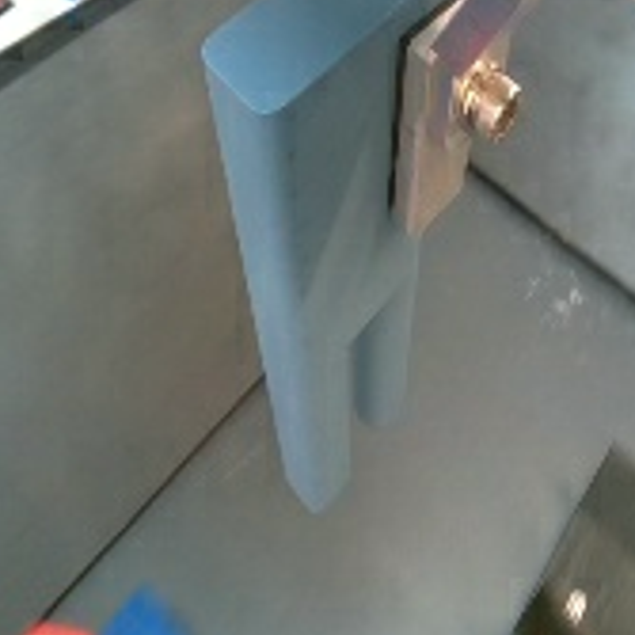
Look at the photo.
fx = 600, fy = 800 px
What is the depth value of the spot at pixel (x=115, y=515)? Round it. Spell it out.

thirty-nine centimetres

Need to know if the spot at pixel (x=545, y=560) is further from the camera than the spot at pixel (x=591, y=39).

no

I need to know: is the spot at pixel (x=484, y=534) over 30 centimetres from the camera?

yes

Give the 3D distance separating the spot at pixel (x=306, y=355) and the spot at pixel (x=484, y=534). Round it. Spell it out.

twenty-seven centimetres

